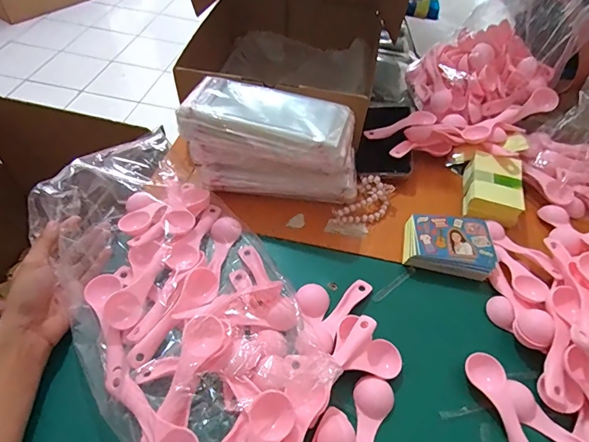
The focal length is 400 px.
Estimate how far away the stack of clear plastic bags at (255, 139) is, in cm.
50.8
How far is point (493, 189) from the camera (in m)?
0.512
